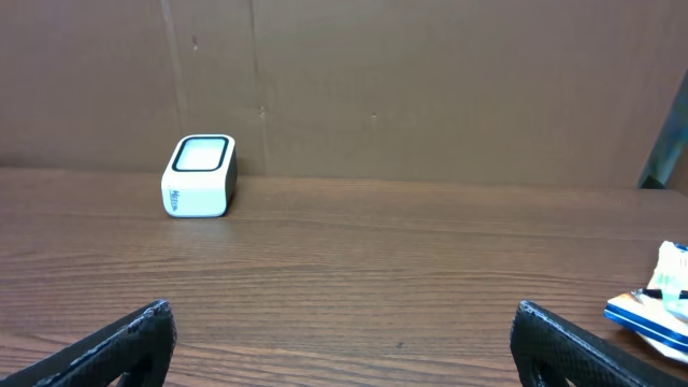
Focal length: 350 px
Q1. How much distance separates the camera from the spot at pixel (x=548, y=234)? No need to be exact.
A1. ~47 centimeters

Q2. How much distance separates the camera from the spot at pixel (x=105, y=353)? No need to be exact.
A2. ~7 centimeters

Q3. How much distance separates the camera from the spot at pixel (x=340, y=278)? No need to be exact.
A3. ~39 centimeters

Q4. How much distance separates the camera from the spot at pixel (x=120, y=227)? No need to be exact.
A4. ~48 centimeters

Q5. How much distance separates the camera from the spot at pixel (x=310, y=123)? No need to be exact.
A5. ~60 centimeters

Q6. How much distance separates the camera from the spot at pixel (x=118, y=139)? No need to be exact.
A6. ~65 centimeters

